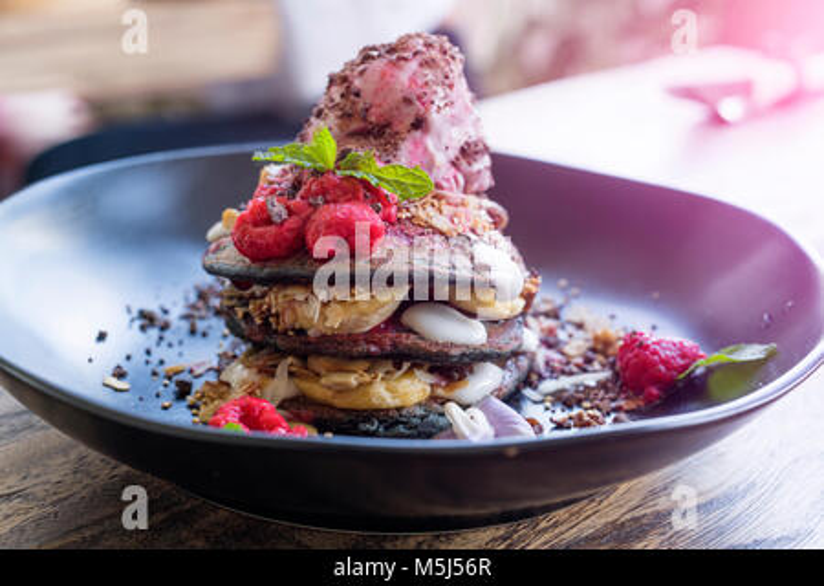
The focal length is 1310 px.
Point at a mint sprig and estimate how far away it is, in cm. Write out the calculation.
Location: (350, 165)
Edge pixels: (255, 152), (433, 187)
Size in the image = sqrt((433 - 255)^2 + (187 - 152)^2) = 181 px
Real size ≈ 5.8 cm
Depth = focal length * real size / size in the image = 1310 * 5.8 / 181 = 42.0 cm
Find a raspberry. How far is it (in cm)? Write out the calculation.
Location: (255, 418)
Edge pixels: (218, 409), (306, 431)
Size in the image = sqrt((306 - 218)^2 + (431 - 409)^2) = 91 px
Real size ≈ 2.7 cm
Depth = focal length * real size / size in the image = 1310 * 2.7 / 91 = 38.9 cm
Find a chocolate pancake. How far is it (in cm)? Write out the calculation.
Location: (387, 259)
Edge pixels: (204, 266), (519, 255)
Size in the image = sqrt((519 - 204)^2 + (266 - 255)^2) = 315 px
Real size ≈ 10.0 cm
Depth = focal length * real size / size in the image = 1310 * 10.0 / 315 = 41.6 cm
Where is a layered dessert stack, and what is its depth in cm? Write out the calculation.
Location: (374, 262)
Edge pixels: (341, 431), (418, 35)
Size in the image = sqrt((418 - 341)^2 + (431 - 35)^2) = 403 px
Real size ≈ 13.2 cm
Depth = focal length * real size / size in the image = 1310 * 13.2 / 403 = 42.9 cm
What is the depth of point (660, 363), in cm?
44.3
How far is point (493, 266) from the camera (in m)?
0.420
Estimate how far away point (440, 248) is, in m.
0.422
